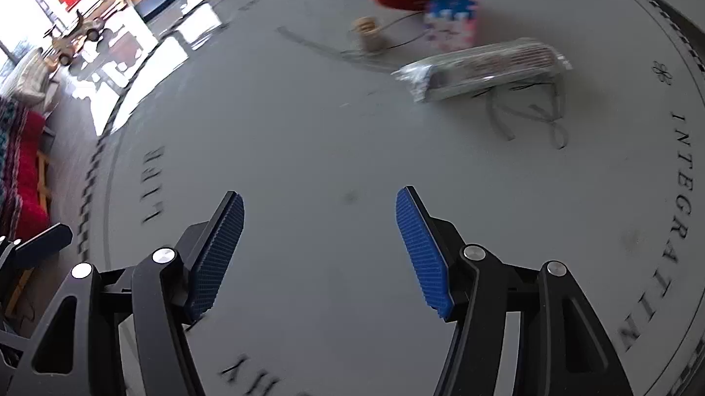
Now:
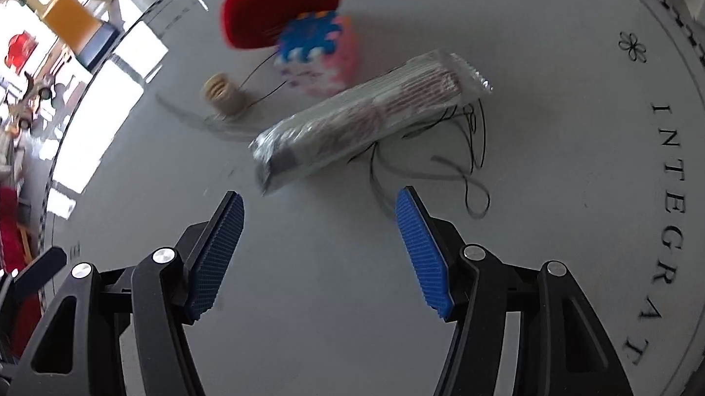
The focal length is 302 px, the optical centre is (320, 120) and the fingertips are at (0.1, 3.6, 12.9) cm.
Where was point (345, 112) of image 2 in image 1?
[482, 56]
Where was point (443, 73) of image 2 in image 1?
[543, 48]
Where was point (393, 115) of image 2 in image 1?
[513, 66]
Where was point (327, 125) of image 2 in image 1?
[472, 61]
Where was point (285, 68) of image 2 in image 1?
[432, 23]
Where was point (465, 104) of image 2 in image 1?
[554, 74]
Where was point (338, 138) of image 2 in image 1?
[478, 72]
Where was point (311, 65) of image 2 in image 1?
[454, 24]
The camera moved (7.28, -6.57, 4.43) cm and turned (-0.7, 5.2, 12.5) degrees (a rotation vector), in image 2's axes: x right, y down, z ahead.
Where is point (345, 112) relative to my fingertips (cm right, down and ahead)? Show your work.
Same point in image 1: (482, 56)
Lens distortion: too large to triangulate
Estimated depth ≈ 15.3 cm
Right of the camera = (x - centre x) × depth / focal length = (345 - 320) × 15.3 / 302 = 1.3 cm
Down from the camera = (y - centre y) × depth / focal length = (112 - 120) × 15.3 / 302 = -0.4 cm
From the fingertips = (right, down, depth) - fingertips = (1.3, -0.4, 15.3) - (0.1, 3.6, 12.9) = (1.2, -4.0, 2.4) cm
Would closing now pinch that exact spot? no
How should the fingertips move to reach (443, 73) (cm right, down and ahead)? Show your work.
Same point in image 1: (543, 48)
Lens distortion: too large to triangulate
Estimated depth ≈ 14.7 cm
Right of the camera ≈ 6.4 cm
Down from the camera ≈ -2.4 cm
From the fingertips = (right, down, depth) - fingertips = (6.4, -2.4, 14.7) - (0.1, 3.6, 12.9) = (6.3, -6.0, 1.8) cm
Would closing now pinch that exact spot? no
